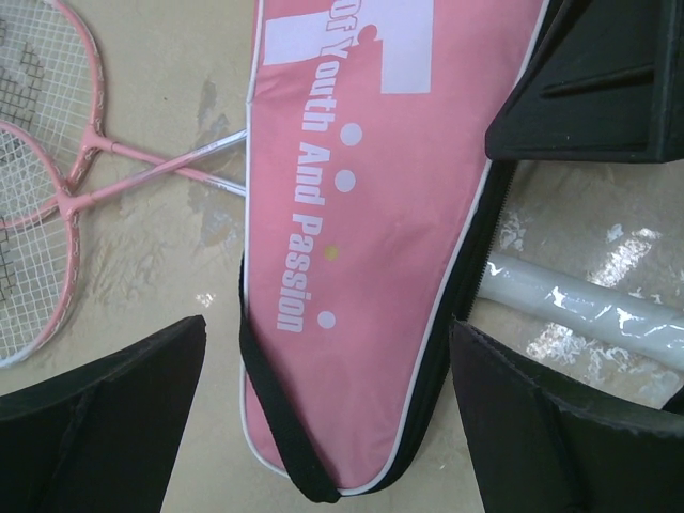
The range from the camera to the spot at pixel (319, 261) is 227 millimeters.
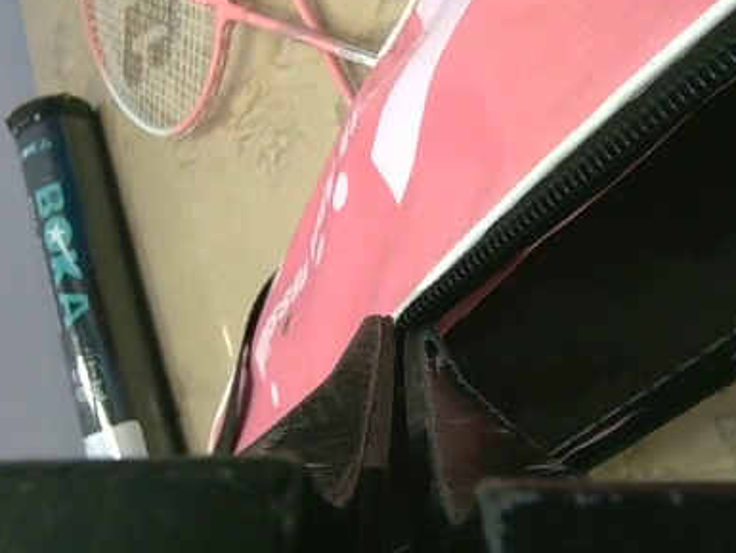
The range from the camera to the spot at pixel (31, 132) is 608 millimeters.
